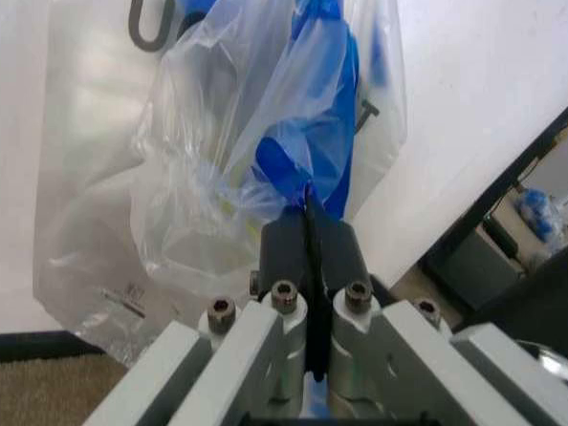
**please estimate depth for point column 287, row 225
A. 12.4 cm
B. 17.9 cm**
A

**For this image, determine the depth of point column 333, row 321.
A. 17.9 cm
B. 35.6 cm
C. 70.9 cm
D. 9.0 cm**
D

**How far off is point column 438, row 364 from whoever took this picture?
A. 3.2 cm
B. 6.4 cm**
B

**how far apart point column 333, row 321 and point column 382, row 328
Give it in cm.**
1.7 cm

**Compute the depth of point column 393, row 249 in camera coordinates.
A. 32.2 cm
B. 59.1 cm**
B

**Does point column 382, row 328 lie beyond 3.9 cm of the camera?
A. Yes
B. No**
A

